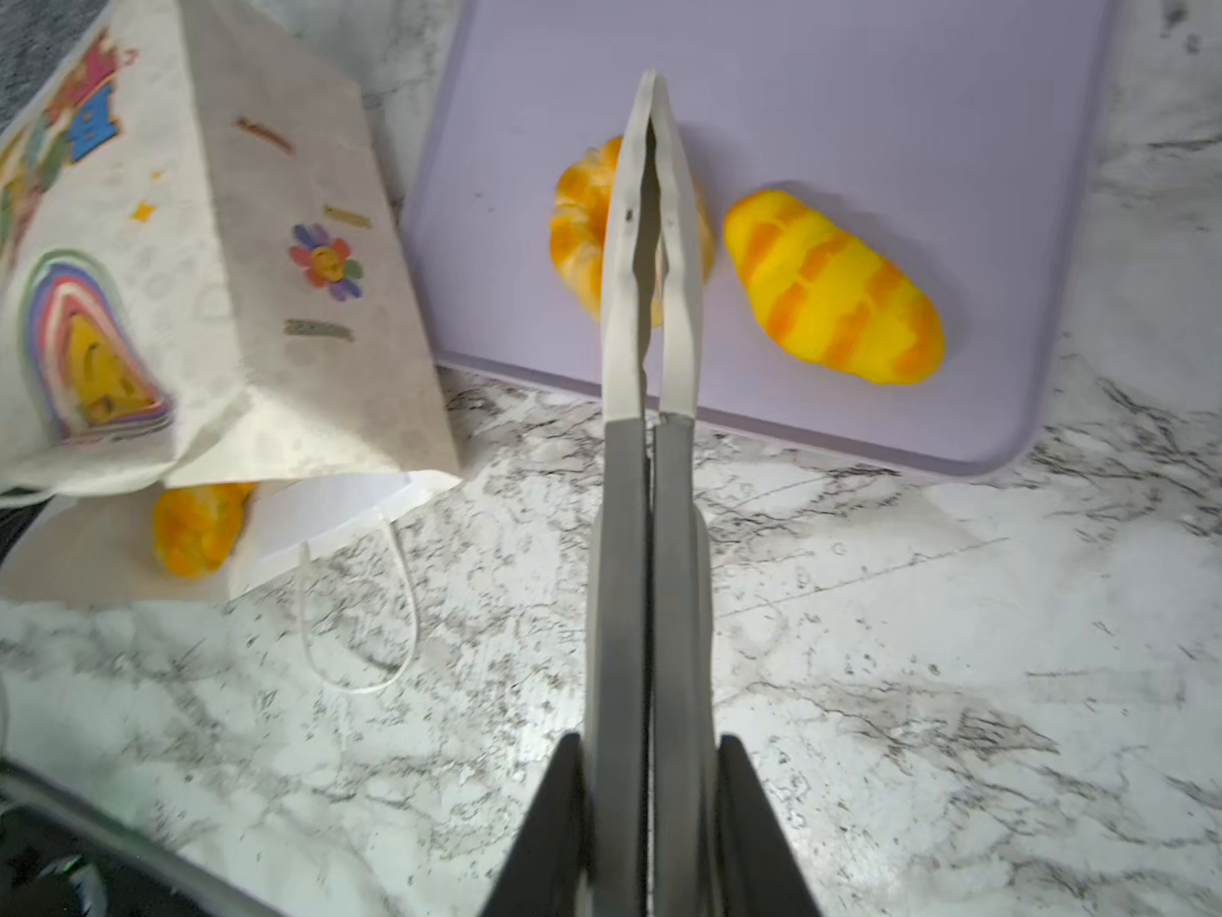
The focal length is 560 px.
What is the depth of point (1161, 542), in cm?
24.4
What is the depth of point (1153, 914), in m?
0.229
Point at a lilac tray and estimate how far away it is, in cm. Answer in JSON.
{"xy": [900, 95], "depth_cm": 29.8}
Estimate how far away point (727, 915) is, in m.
0.068
